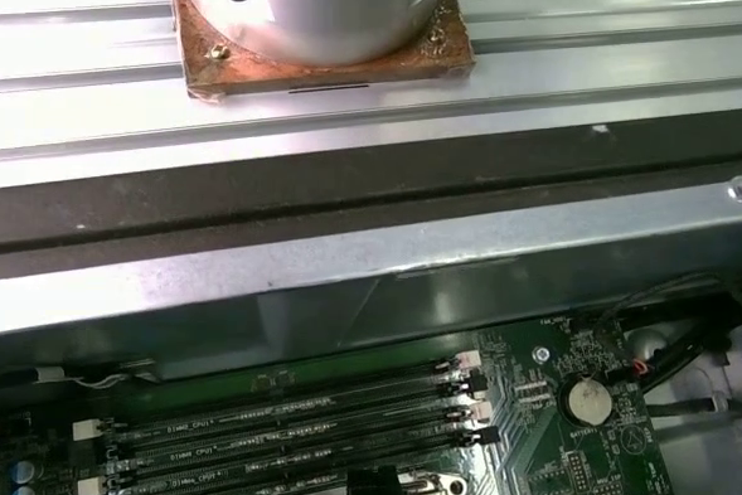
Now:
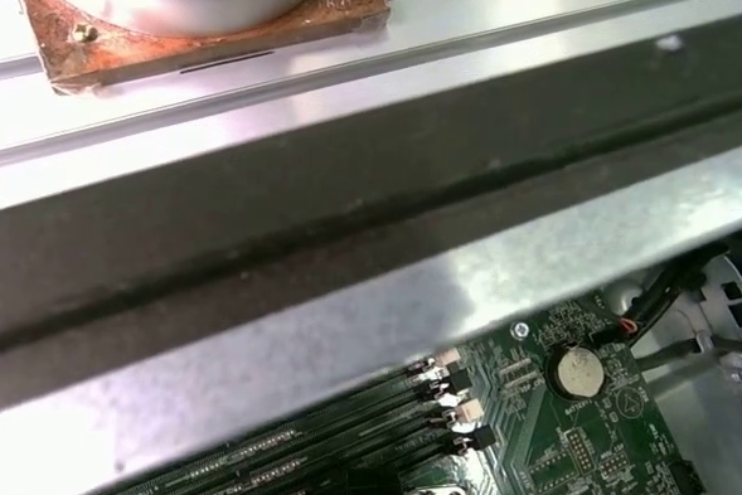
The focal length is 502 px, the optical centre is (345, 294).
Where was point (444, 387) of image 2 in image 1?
[463, 387]
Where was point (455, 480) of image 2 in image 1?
[459, 471]
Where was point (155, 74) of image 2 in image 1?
[269, 91]
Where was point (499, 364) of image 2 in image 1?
[517, 380]
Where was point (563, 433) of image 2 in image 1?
[565, 453]
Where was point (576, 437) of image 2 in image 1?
[576, 459]
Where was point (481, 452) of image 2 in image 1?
[487, 452]
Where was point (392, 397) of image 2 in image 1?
[417, 389]
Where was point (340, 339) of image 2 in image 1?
[379, 251]
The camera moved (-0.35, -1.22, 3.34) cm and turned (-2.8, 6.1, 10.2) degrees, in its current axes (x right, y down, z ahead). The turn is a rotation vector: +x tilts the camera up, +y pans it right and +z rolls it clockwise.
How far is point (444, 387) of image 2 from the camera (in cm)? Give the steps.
Same point in image 1: (463, 387)
Lens distortion: small
Without the rotation = (463, 387) rotated by (2.8, -6.1, -10.2) degrees = (419, 343)
Shift in y = 343 - 387 = -44 px
Pixels from centre = 343 - 294 = 49 px
Depth = (focal length × move down - pixels from centre × move ahead) / shift = (502 × (-1.22) - 49 × 3.34) / (-44) = (-612.44 - 163.66) / (-44) = -776.1 / (-44) = 17.6 cm
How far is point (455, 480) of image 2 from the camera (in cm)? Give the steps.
Same point in image 1: (459, 471)
Lens distortion: small
Without the rotation = (459, 471) rotated by (2.8, -6.1, -10.2) degrees = (429, 423)
Shift in y = 423 - 480 = -57 px
Pixels from centre = 423 - 294 = 129 px
Depth = (focal length × move down - pixels from centre × move ahead) / shift = (502 × (-1.22) - 129 × 3.34) / (-57) = (-612.44 - 430.86) / (-57) = -1043.3 / (-57) = 18.3 cm
